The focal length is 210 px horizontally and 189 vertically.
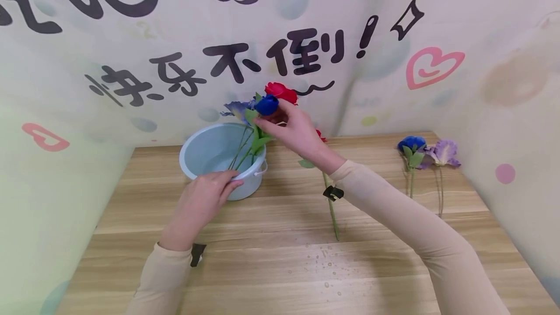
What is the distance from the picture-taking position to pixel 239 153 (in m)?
0.526

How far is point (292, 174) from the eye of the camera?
2.072ft

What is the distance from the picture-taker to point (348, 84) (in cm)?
52.1

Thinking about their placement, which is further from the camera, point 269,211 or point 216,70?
point 269,211

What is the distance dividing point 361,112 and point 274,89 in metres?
0.323

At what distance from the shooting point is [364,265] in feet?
1.525

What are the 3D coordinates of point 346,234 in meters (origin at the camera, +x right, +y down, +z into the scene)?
(0.159, 0.206, 0.507)

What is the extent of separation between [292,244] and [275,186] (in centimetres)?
18.0

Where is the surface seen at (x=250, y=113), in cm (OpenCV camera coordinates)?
(-7.0, -11.2, 47.5)

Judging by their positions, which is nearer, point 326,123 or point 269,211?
point 269,211

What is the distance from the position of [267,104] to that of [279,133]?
55mm

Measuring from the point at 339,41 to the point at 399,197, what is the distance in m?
0.337

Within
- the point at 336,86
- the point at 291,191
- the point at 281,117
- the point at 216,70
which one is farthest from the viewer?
the point at 291,191

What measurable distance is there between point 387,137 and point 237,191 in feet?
1.786

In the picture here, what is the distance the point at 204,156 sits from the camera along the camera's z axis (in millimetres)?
545

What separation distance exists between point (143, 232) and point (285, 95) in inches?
19.50

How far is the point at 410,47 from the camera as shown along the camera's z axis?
0.463m

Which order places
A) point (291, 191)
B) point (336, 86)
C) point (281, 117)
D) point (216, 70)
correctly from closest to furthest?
1. point (281, 117)
2. point (216, 70)
3. point (336, 86)
4. point (291, 191)

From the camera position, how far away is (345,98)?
56.2cm

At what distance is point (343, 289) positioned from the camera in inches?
17.31

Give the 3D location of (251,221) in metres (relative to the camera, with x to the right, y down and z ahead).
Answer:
(-0.074, 0.180, 0.533)

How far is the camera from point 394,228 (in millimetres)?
328

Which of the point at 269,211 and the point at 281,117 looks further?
the point at 269,211
